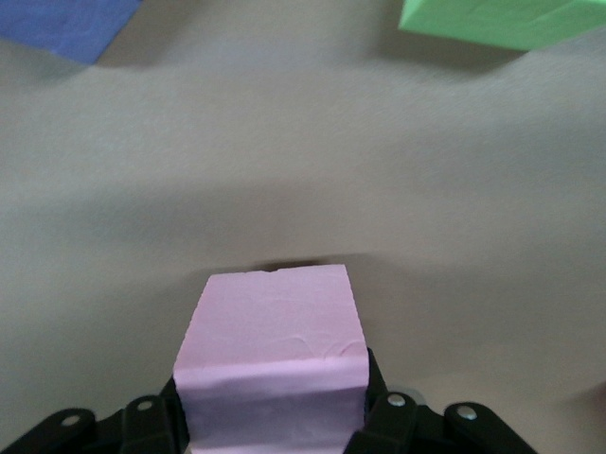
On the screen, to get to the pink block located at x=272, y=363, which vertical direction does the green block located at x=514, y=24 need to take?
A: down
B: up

A

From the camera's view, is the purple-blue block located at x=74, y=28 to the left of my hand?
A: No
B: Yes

B

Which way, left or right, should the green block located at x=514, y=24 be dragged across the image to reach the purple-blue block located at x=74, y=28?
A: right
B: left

B

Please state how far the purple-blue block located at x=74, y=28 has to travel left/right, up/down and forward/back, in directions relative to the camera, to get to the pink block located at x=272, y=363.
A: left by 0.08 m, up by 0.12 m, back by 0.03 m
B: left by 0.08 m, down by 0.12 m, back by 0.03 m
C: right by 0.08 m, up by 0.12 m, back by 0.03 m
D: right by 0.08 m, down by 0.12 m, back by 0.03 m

D

